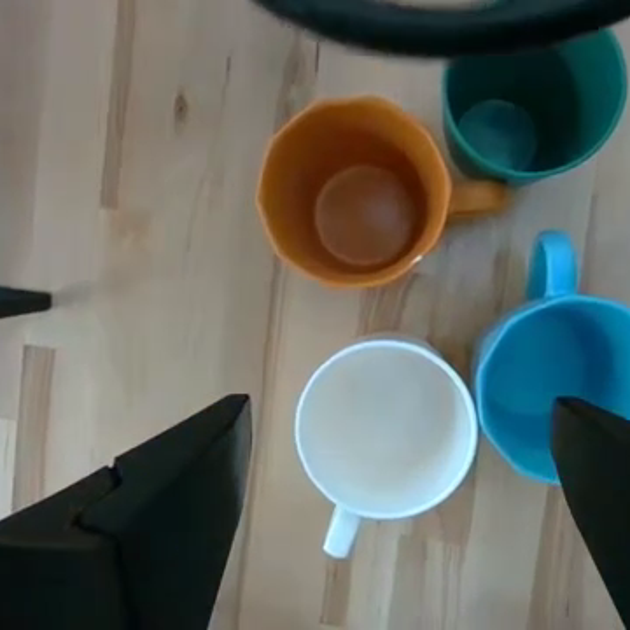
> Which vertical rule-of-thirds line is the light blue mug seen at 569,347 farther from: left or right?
left
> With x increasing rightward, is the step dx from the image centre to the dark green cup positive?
yes
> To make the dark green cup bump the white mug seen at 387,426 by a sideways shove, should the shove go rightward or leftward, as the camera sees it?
leftward
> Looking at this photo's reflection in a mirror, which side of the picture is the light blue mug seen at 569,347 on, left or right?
left
